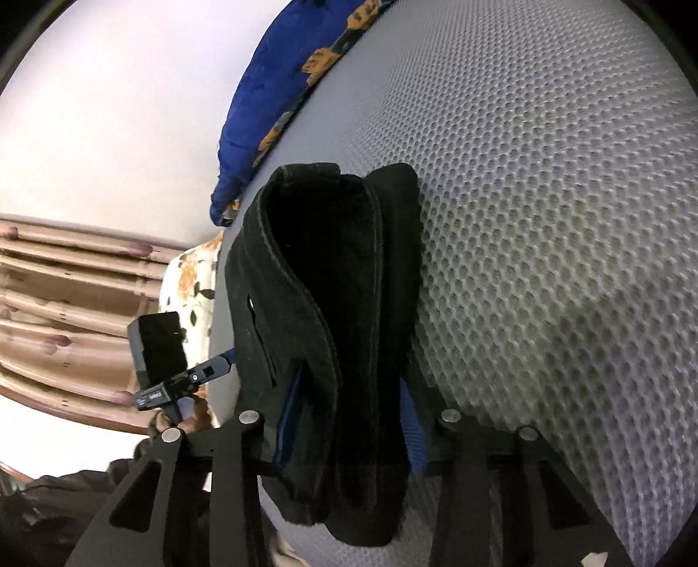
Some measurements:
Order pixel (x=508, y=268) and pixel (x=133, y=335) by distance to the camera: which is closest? It's pixel (x=508, y=268).
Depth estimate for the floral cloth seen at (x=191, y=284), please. Roughly 814 millimetres from the viewpoint.
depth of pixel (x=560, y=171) Looks like 60 millimetres.
